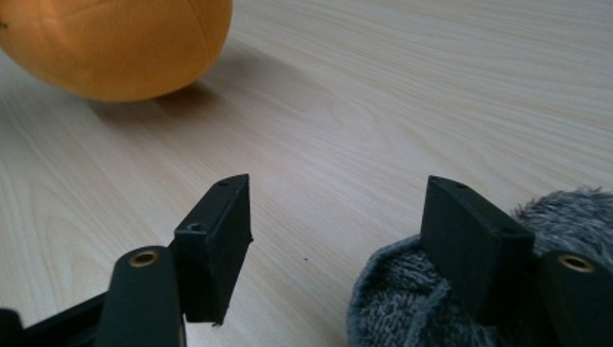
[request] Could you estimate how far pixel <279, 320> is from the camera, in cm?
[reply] 13.4 cm
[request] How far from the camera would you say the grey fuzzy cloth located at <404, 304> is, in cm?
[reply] 11.2 cm
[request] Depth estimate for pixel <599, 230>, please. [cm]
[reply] 10.2 cm
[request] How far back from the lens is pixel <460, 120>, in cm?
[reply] 19.9 cm
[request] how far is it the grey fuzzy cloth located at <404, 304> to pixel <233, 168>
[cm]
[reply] 12.6 cm
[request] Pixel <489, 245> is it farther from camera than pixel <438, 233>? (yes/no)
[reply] no
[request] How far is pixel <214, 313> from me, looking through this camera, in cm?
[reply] 7.0 cm
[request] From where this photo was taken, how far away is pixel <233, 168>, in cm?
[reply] 19.6 cm
